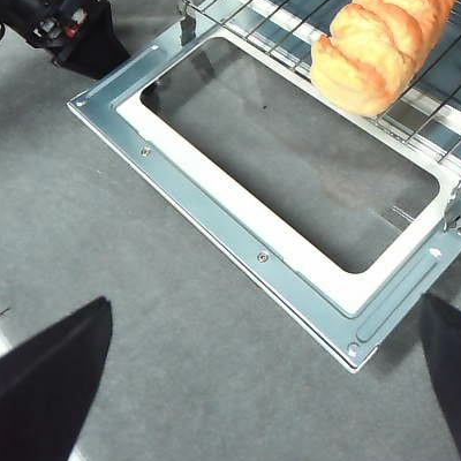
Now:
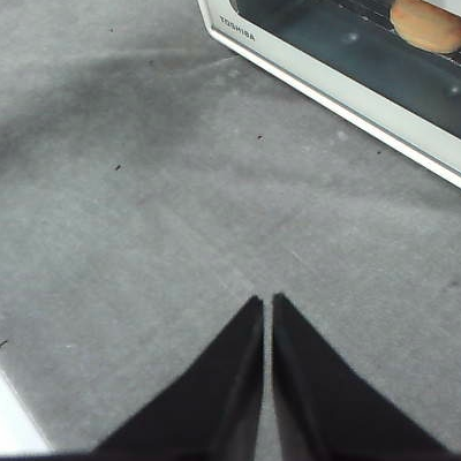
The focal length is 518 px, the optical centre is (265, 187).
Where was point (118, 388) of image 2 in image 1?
[120, 357]
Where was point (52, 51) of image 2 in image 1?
hidden
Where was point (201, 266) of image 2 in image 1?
[204, 238]
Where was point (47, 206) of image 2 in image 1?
[50, 175]
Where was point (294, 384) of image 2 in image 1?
on the gripper
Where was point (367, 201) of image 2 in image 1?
[373, 174]
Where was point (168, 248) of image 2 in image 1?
[171, 219]
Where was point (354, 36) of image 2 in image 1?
hidden
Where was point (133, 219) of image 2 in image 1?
[135, 189]
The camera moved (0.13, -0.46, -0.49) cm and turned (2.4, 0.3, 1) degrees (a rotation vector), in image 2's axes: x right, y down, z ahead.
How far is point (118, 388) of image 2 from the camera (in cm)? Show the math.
Same point in image 1: (120, 357)
Lens distortion: small
Without the rotation = (120, 357) rotated by (-2.4, -0.3, -1) degrees = (118, 384)
Parallax in y = 384 - 388 = -4 px, too small to triangulate
Depth ≈ 34.1 cm
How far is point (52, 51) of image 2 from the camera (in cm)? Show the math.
Same point in image 1: hidden, so can't triangulate
Depth ≈ 53.1 cm
